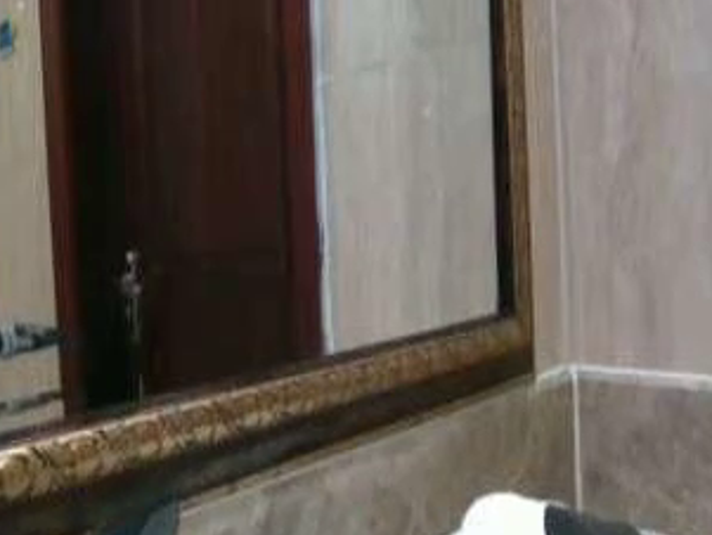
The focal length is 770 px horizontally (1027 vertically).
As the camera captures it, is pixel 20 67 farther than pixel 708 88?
Yes

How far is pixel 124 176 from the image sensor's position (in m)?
1.607

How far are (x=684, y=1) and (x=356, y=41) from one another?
42.3cm

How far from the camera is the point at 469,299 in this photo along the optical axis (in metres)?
0.928

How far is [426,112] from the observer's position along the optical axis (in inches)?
37.78

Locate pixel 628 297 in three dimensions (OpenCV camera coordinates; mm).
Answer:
(277, 22, 798)

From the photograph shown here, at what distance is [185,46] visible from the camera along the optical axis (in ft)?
4.777

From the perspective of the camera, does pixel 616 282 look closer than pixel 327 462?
No

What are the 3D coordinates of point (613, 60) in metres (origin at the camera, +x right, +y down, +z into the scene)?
(0.262, -0.159, 0.798)

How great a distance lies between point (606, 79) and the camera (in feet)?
2.639

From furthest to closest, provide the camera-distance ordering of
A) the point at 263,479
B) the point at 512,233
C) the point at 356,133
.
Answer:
the point at 356,133 → the point at 512,233 → the point at 263,479

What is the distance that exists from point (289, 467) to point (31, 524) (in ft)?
0.612

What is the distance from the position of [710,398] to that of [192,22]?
105.0 cm

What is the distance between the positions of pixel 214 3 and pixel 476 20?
0.648 m

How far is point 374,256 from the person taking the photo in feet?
3.354

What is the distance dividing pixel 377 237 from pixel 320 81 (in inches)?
7.38

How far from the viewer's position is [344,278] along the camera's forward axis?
1059 mm

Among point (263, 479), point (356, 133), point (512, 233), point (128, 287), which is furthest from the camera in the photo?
point (128, 287)

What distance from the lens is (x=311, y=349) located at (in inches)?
42.79

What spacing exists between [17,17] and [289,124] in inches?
35.96

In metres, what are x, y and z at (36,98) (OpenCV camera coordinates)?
(-0.691, -0.275, 1.639)

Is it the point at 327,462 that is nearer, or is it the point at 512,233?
the point at 327,462

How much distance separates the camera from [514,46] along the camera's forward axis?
729 mm
